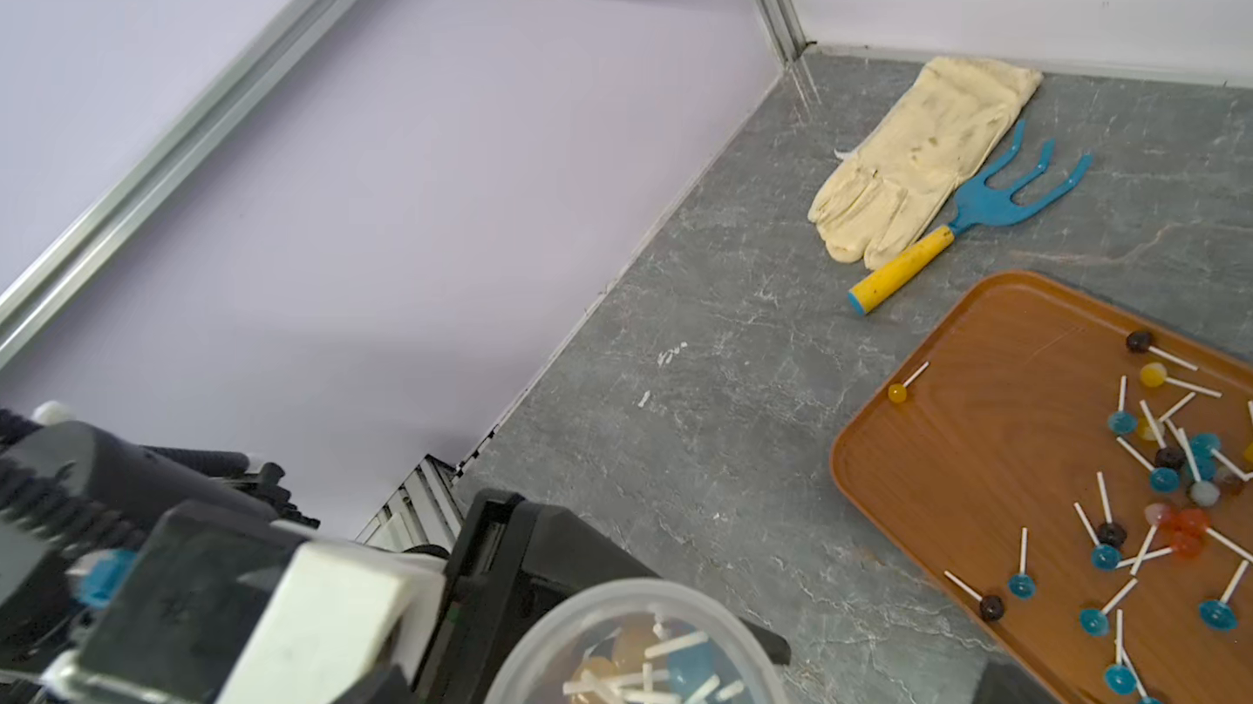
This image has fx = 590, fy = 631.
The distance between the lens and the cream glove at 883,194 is 22.7 inches.
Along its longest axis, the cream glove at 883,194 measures 9.8 inches.
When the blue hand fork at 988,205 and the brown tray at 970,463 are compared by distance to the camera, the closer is the brown tray.
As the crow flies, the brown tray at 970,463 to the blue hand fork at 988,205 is 9.0 inches.
